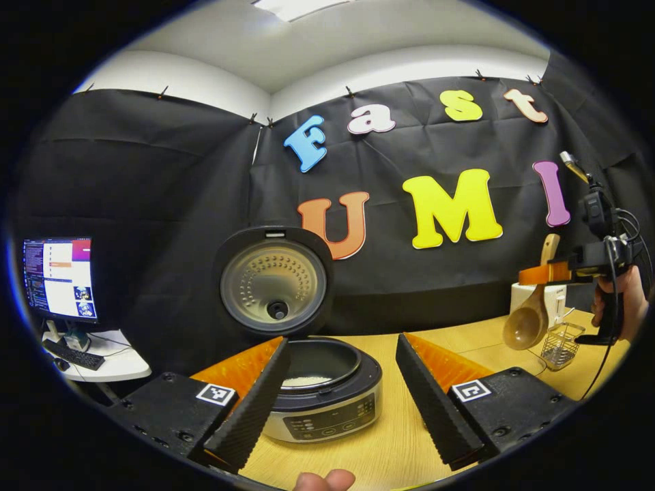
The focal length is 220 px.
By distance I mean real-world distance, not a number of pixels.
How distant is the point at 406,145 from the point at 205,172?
2.870 ft

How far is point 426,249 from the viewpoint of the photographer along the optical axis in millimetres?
653

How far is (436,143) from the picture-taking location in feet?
2.087

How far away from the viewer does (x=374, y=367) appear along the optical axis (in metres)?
0.246

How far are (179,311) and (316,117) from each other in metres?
1.189

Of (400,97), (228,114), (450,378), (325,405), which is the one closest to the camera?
(450,378)

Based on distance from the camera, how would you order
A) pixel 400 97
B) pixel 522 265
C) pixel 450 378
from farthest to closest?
pixel 400 97 → pixel 522 265 → pixel 450 378

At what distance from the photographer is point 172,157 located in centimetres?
69.5

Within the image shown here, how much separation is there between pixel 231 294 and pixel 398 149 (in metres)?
0.761

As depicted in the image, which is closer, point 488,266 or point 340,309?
point 488,266

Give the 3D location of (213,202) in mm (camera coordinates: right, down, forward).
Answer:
(-524, -223, 873)

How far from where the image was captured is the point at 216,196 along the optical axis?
0.886m

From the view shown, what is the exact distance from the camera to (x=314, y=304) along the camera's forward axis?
0.401 meters

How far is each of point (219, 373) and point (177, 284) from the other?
33.74 inches

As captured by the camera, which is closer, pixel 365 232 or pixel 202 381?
pixel 202 381

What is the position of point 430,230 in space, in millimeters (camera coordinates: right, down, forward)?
(336, -55, 646)

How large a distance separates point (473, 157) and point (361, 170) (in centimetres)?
43.8

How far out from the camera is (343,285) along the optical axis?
755 mm

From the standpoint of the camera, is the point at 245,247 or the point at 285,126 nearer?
the point at 245,247

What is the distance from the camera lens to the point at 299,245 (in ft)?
1.124

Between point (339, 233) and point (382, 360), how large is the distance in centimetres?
51.5

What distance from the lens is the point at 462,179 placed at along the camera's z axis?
595 millimetres

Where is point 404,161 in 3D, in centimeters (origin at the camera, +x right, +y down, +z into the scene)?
(27.5, -35.0, 69.5)
